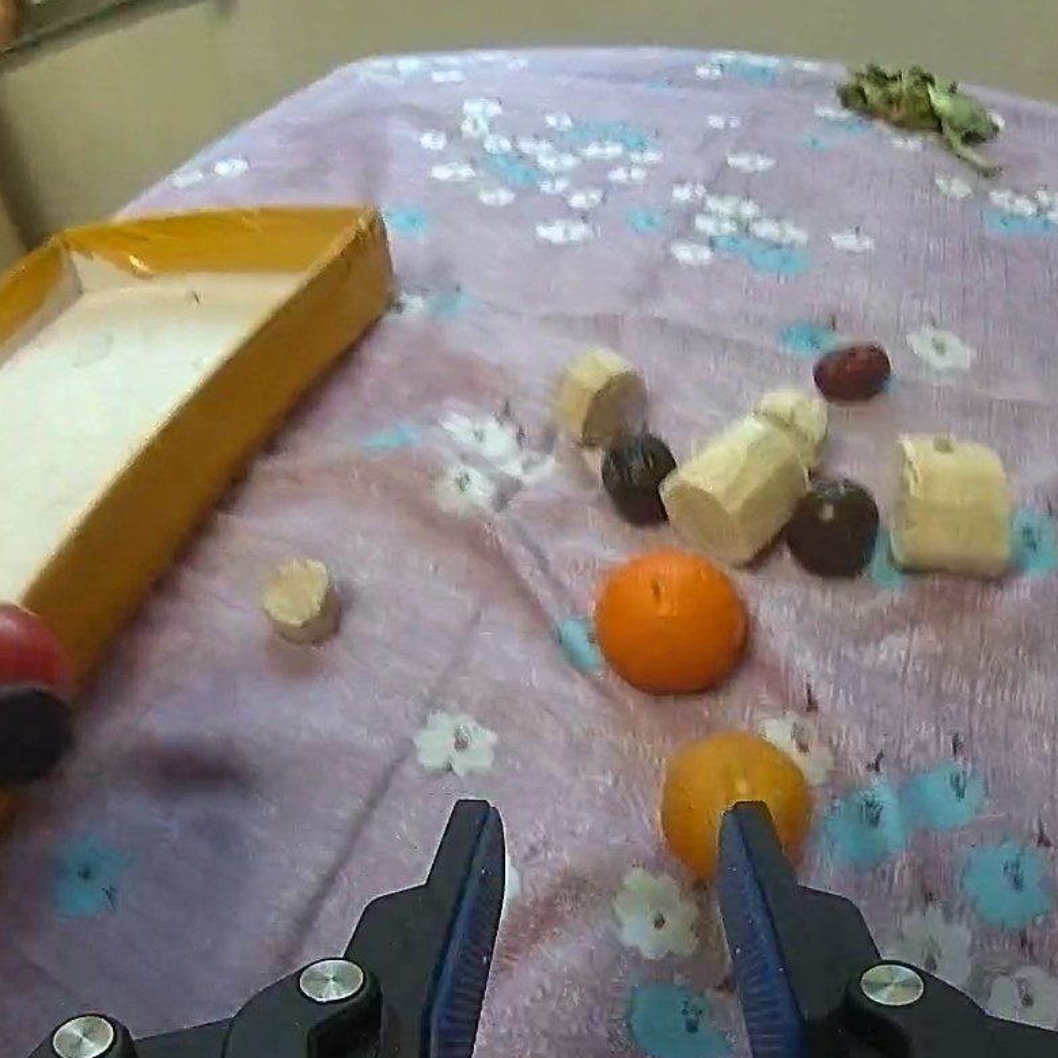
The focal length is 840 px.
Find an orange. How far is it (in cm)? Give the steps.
Position in the image: (671, 625)
Edges: (594, 622), (747, 622)
Size in pixels = 747 - 594 = 153 px
Physical size ≈ 3.6 cm
Depth = focal length × physical size / size in pixels = 840 × 3.6 / 153 = 19.8 cm
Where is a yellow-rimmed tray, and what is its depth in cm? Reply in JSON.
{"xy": [45, 459], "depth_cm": 29.3}
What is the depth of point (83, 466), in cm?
28.6
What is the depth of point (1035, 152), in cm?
43.3
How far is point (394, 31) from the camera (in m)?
1.13
